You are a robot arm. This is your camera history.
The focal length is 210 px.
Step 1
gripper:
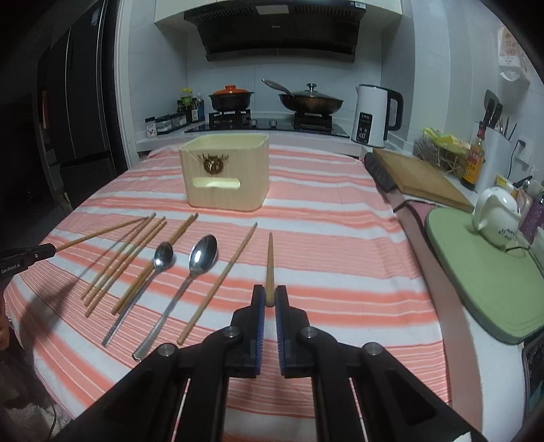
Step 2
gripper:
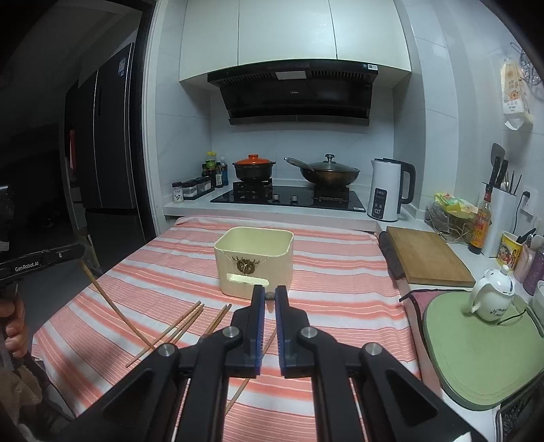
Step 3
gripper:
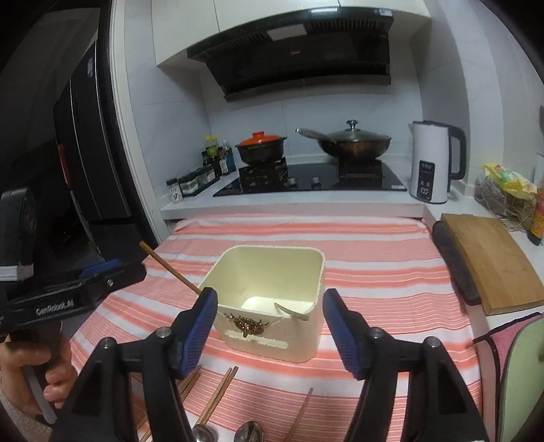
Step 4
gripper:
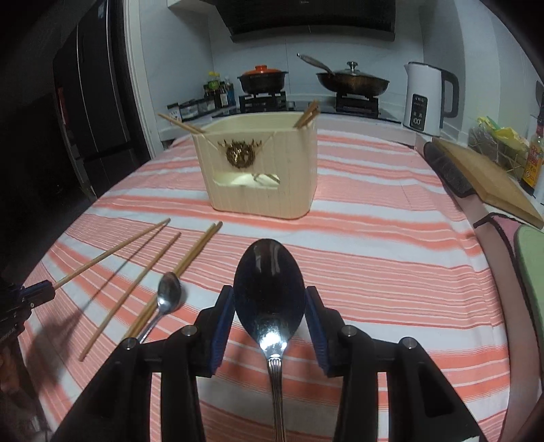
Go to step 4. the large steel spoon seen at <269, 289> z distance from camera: 4.1 inches
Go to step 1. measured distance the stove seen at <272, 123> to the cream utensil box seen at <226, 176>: 24.0 inches
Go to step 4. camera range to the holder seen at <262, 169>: 9.7 inches
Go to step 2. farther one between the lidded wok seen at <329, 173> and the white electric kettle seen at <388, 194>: The lidded wok
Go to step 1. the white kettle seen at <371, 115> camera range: 23.4 inches
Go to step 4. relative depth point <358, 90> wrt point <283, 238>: 14.0 inches
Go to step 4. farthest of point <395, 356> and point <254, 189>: Point <254, 189>
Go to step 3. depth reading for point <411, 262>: 15.0 inches
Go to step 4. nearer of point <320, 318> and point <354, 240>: Point <320, 318>
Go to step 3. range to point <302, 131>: 21.5 inches
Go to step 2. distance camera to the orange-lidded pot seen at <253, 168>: 41.7 inches
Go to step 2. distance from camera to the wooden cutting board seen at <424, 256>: 17.4 inches
